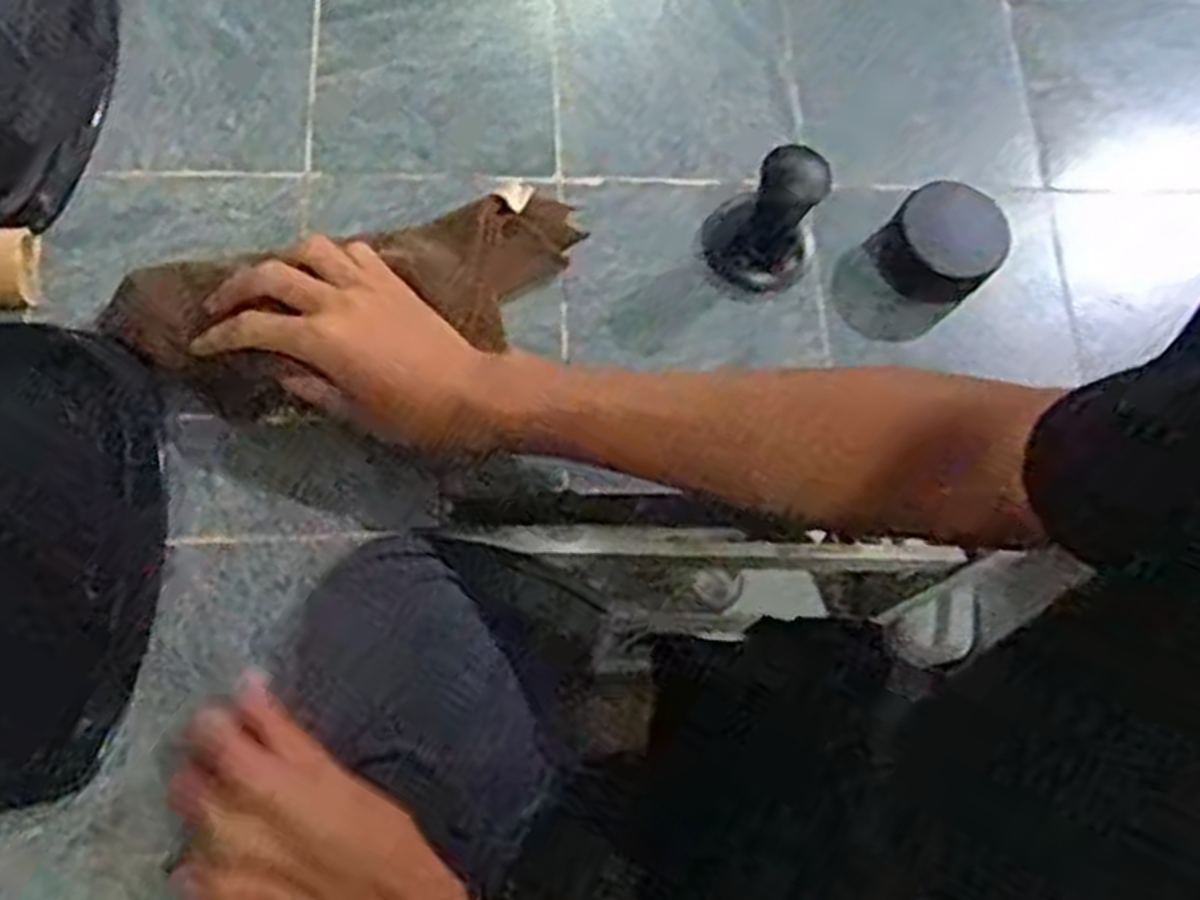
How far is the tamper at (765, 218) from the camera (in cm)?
61.3
